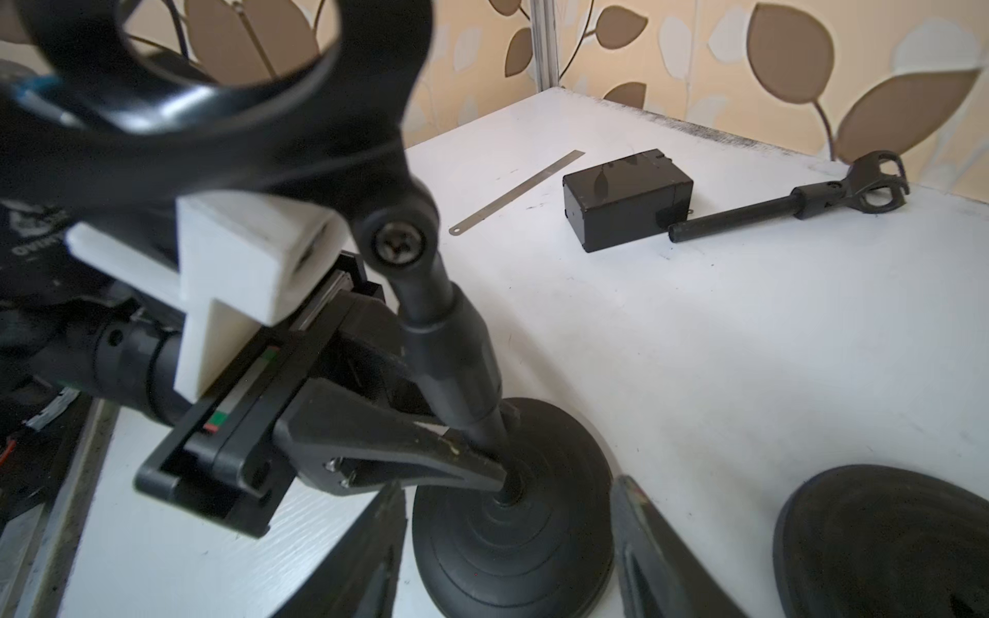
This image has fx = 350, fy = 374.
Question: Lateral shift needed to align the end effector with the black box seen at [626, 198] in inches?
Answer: right by 4.2 inches

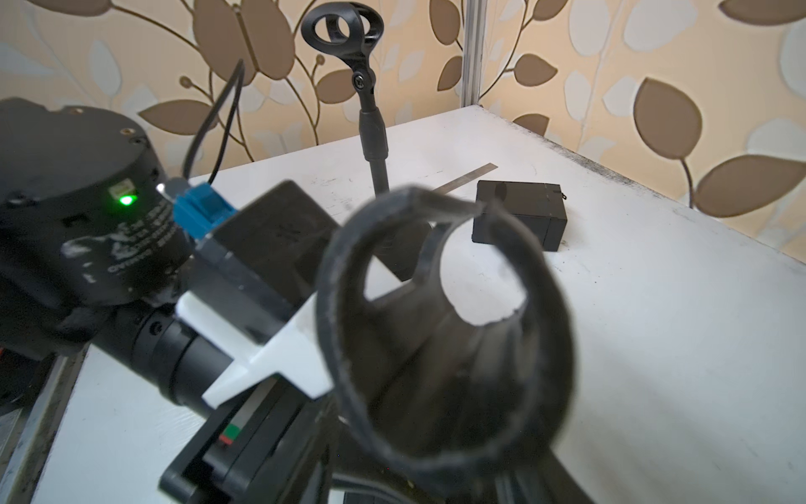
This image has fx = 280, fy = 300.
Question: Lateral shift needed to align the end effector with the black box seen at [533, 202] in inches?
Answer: right by 5.6 inches

